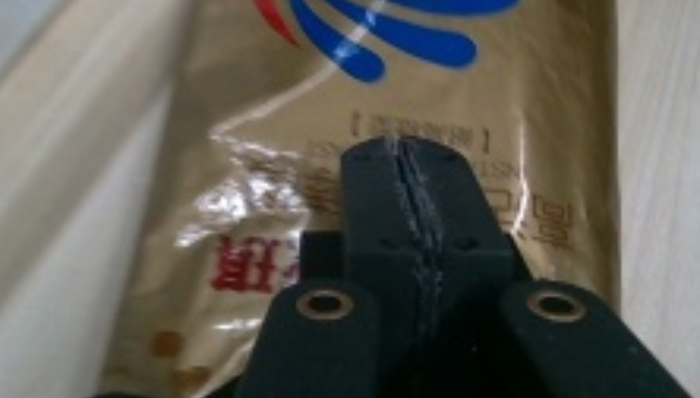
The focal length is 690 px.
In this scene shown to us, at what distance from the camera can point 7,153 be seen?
139mm

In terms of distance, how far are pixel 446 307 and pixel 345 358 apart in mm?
18

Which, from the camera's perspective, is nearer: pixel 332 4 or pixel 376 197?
pixel 376 197

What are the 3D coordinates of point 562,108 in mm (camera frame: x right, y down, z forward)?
(40, -17, 130)

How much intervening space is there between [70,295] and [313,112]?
0.191 ft

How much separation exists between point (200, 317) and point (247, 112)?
3.8 cm

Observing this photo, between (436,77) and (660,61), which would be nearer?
(436,77)

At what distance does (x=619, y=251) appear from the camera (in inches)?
5.19

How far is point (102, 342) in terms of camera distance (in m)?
0.13

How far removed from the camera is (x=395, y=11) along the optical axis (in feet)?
0.43

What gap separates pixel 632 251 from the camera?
0.14 metres

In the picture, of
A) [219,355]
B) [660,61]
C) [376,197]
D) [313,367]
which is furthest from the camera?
[660,61]

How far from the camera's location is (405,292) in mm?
76

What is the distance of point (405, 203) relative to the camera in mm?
83

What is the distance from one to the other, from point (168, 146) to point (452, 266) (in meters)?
0.07

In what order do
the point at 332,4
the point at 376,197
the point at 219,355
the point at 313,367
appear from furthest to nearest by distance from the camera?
the point at 332,4, the point at 219,355, the point at 376,197, the point at 313,367

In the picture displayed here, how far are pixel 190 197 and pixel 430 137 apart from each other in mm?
44

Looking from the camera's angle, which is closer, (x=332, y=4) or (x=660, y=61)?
(x=332, y=4)

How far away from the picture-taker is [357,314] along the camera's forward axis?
6.7 centimetres

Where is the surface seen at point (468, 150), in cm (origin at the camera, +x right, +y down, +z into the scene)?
(2.1, -0.9, 12.3)

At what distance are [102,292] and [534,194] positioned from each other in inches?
3.26

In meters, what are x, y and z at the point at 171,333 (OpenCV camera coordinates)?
(-0.029, 0.022, 0.114)

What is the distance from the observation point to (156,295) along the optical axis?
0.12 meters
